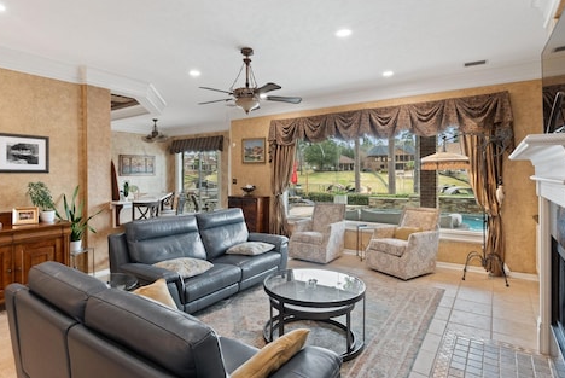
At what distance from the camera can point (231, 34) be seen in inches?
130

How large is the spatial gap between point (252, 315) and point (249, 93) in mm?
2298

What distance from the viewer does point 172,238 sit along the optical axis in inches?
141

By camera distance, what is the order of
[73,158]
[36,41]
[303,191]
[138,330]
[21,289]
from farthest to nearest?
[303,191]
[73,158]
[36,41]
[21,289]
[138,330]

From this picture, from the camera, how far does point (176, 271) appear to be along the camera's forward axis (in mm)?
3002

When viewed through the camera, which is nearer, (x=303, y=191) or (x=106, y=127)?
(x=106, y=127)

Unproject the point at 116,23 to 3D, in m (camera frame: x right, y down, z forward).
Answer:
(-1.59, -1.58, 3.00)

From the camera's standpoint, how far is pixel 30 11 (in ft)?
8.97

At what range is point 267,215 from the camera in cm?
655

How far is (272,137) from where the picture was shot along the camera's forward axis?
6.36 metres

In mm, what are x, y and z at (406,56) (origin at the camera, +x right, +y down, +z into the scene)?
(1495, -1618, 4063)

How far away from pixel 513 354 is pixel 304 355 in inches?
85.0

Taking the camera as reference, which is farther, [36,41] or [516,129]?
[516,129]

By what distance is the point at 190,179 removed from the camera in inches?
379

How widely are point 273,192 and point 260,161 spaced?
74 centimetres

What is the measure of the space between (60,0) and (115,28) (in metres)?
0.55

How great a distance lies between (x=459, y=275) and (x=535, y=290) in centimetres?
82

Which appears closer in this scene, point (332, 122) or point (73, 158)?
point (73, 158)

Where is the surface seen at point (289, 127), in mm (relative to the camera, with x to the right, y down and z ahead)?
(110, -1167, 6171)

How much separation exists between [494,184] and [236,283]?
12.1ft

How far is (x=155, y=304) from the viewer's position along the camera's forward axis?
1180mm

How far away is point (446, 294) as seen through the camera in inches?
156

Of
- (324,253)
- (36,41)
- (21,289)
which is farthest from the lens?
(324,253)
